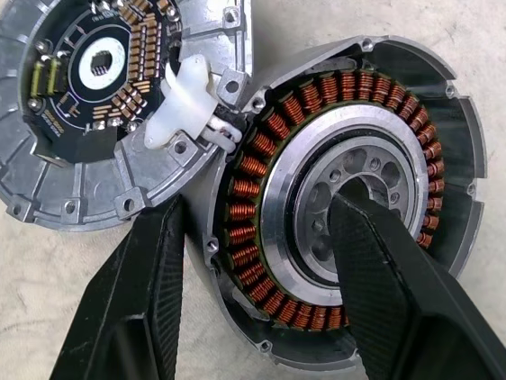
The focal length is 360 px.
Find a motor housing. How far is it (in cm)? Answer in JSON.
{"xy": [292, 184], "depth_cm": 9.3}
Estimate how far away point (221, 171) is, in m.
0.09
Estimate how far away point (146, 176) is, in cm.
8.6
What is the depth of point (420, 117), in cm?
10.4
